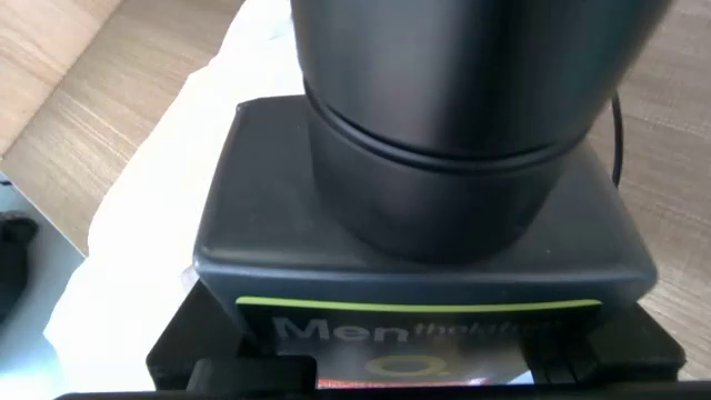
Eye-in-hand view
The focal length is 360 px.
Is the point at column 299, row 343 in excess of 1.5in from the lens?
Yes.
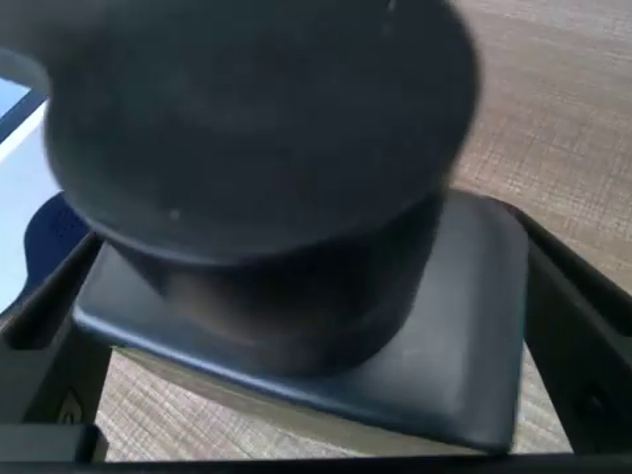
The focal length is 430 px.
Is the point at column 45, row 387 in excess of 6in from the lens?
No.
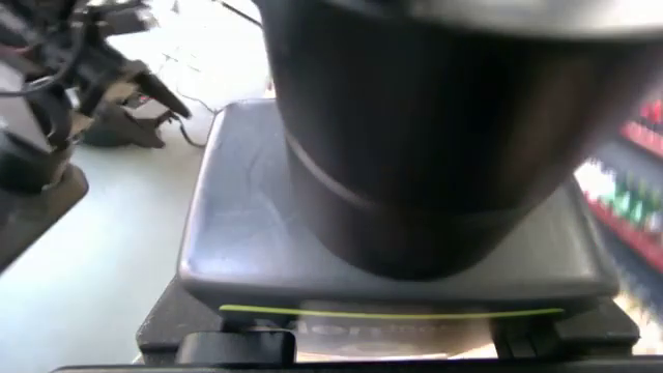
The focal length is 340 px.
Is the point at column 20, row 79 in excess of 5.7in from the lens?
Yes.
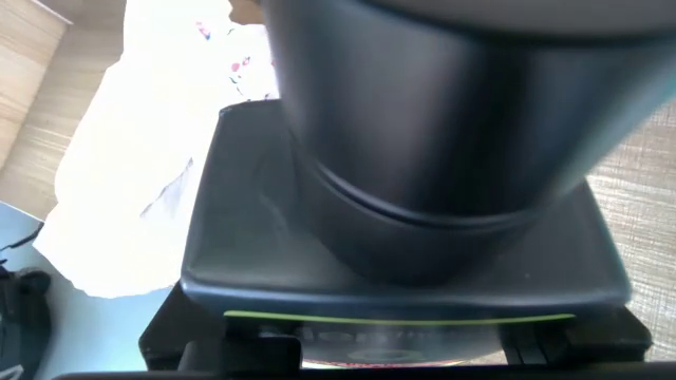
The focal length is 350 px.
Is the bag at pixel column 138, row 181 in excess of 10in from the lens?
Yes.
